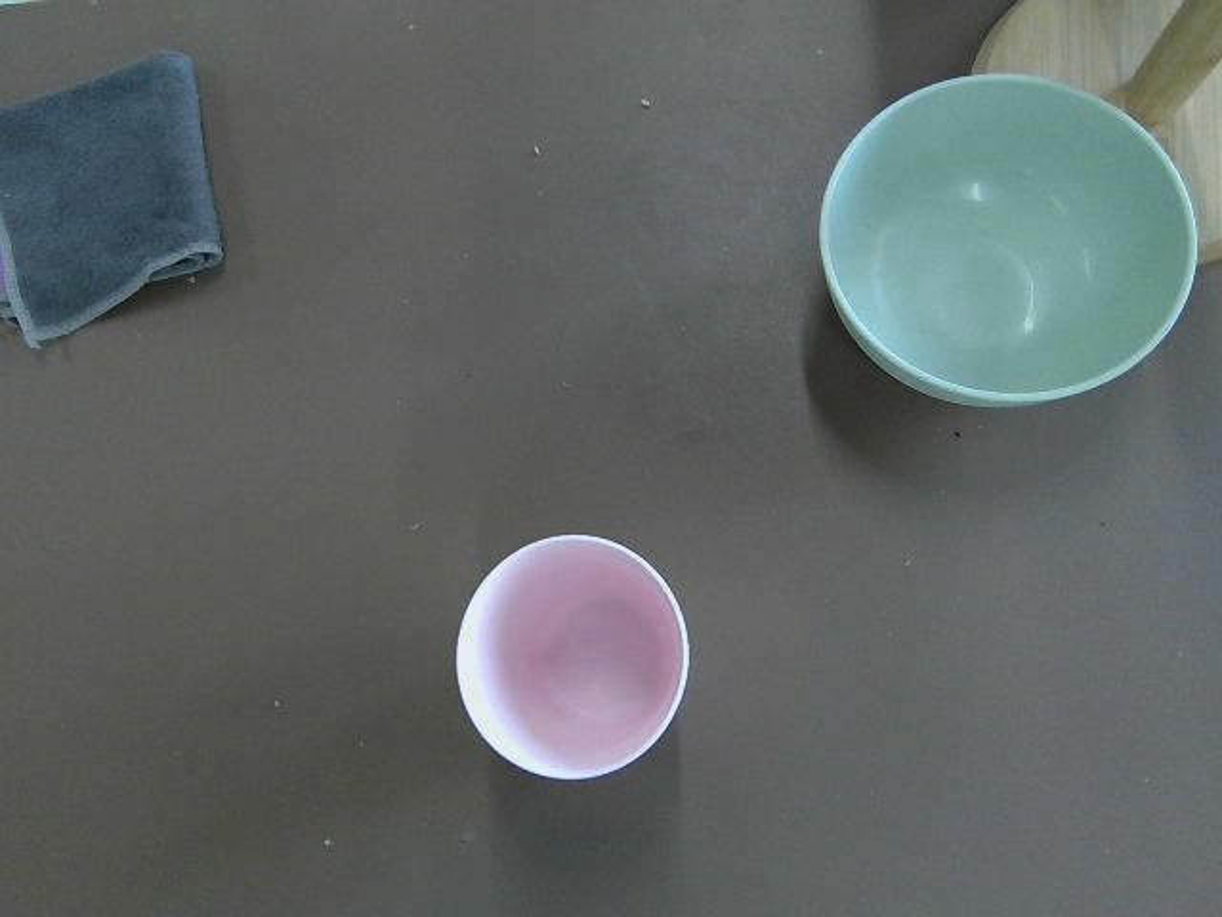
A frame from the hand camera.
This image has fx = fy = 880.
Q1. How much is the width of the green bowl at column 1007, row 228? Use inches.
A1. About 5 in.

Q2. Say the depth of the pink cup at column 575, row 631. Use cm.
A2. About 36 cm.

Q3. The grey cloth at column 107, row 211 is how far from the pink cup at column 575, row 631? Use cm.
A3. About 31 cm.

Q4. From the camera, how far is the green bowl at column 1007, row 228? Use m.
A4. About 0.37 m.

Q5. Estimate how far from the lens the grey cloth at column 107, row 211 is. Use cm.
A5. About 43 cm.

